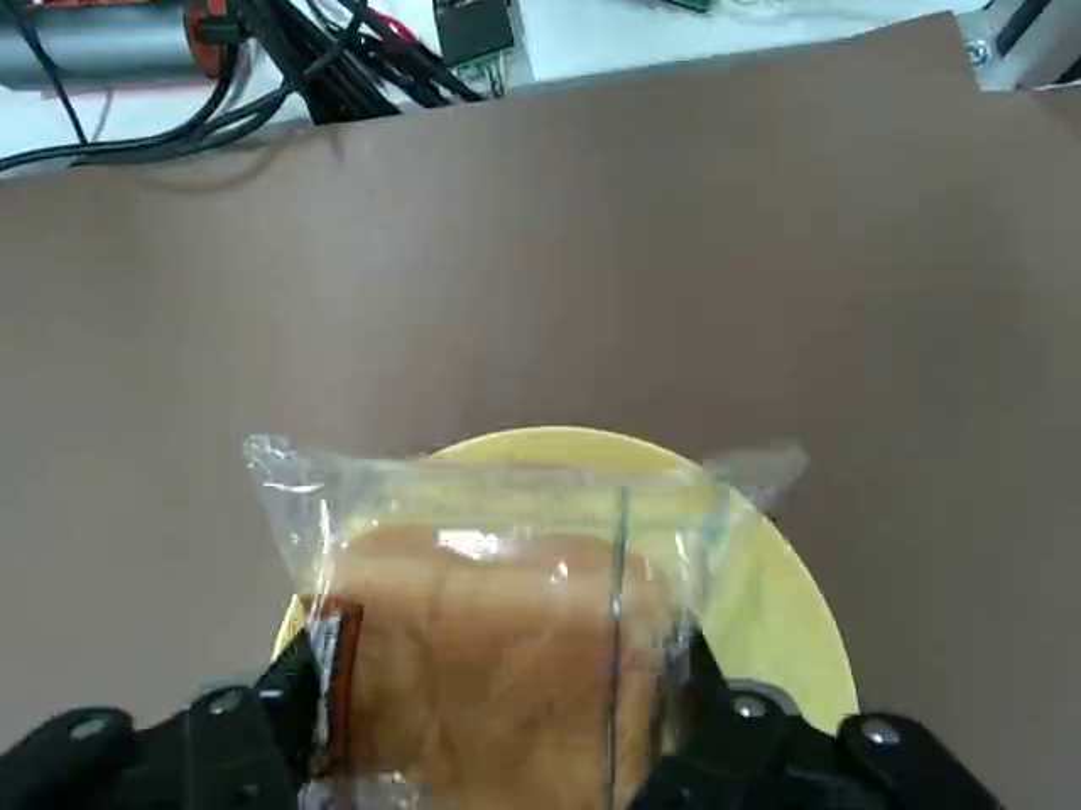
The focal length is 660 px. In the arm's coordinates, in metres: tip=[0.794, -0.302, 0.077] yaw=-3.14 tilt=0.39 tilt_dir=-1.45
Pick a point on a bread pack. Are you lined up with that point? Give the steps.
Bread pack: pixel (490, 642)
Where the gripper would land: (508, 626)
Error right in the picture ≈ -0.001 m
Error up in the picture ≈ -0.001 m
Picture right, in the arm's axes = (cos(yaw), sin(yaw)) = (cos(-3.14), sin(-3.14)) = (-1.000, -0.002)
Picture up, in the arm's axes = (-sin(yaw), cos(yaw)) = (0.002, -1.000)
Move = error right × picture right + error up × picture up = -0.001 × (-1.000, -0.002) + (-0.001) × (0.002, -1.000) = (0.001, 0.001) m
Target = tip + move = (0.794, -0.302) + (0.001, 0.001) = (0.795, -0.301) m
Distance to move = √(0.001² + 0.001²) = 0.001 m
Lined up (within 0.02 m)? 0.001 < 0.02, so yes
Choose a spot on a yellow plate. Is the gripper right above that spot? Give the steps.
Yellow plate: pixel (776, 591)
Where the gripper would land: (508, 626)
Error right in the picture ≈ 0.080 m
Error up in the picture ≈ 0.009 m
Picture right, in the arm's axes = (cos(yaw), sin(yaw)) = (cos(-3.14), sin(-3.14)) = (-1.000, -0.002)
Picture up, in the arm's axes = (-sin(yaw), cos(yaw)) = (0.002, -1.000)
Move = error right × picture right + error up × picture up = 0.080 × (-1.000, -0.002) + 0.009 × (0.002, -1.000) = (-0.080, -0.009) m
Target = tip + move = (0.794, -0.302) + (-0.080, -0.009) = (0.714, -0.311) m
Distance to move = √((-0.080)² + (-0.009)²) = 0.081 m
Lined up (within 0.02 m)? 0.081 ≥ 0.02, so no
